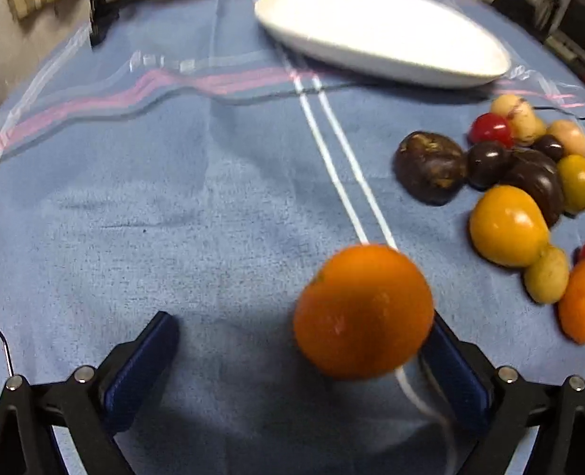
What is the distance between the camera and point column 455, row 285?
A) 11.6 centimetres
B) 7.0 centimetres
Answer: A) 11.6 centimetres
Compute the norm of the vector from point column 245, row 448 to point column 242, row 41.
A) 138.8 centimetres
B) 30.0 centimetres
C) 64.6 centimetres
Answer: B) 30.0 centimetres
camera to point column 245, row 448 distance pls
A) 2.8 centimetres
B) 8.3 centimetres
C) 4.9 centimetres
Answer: B) 8.3 centimetres
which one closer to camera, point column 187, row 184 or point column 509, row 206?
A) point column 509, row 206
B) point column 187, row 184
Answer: A) point column 509, row 206
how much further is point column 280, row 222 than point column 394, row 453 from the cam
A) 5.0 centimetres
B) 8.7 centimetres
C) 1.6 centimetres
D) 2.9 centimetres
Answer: A) 5.0 centimetres
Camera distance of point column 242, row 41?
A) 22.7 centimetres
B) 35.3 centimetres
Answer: A) 22.7 centimetres
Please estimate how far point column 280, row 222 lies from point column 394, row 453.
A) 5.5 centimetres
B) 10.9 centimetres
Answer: B) 10.9 centimetres
